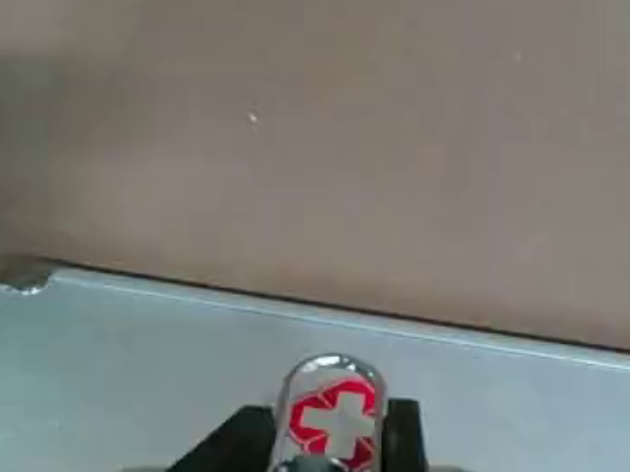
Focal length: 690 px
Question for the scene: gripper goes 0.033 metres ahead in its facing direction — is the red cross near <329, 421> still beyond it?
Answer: No
